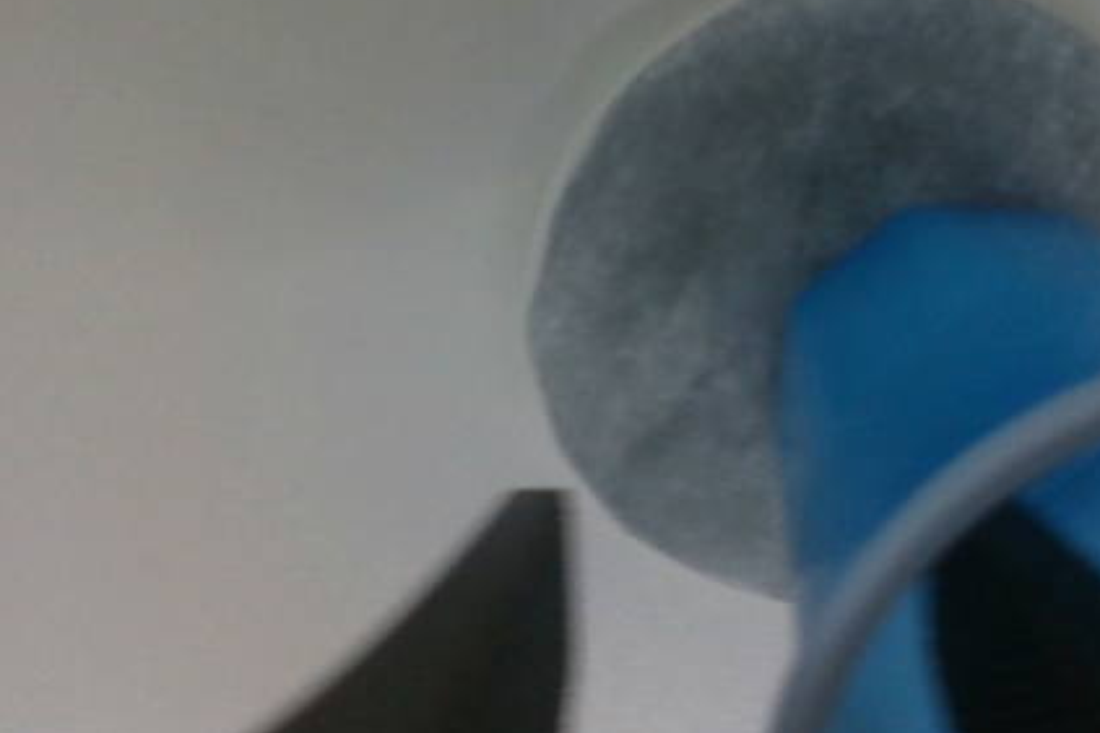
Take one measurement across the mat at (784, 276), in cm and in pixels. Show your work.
Actual span ≈ 8.4 cm
Edge pixels: (566, 453), (1084, 35)
Span in the image = sqrt((1084 - 566)^2 + (453 - 35)^2) = 666 px
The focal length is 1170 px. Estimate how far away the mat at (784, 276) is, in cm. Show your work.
Depth = focal length * actual span / span in the image = 1170 * 8.4 / 666 = 14.8 cm
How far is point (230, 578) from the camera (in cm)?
16.0
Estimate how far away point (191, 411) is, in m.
0.151
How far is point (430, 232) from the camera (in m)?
0.145
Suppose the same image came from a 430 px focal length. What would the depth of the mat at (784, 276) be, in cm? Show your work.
Depth = focal length * actual span / span in the image = 430 * 8.4 / 666 = 5.4 cm
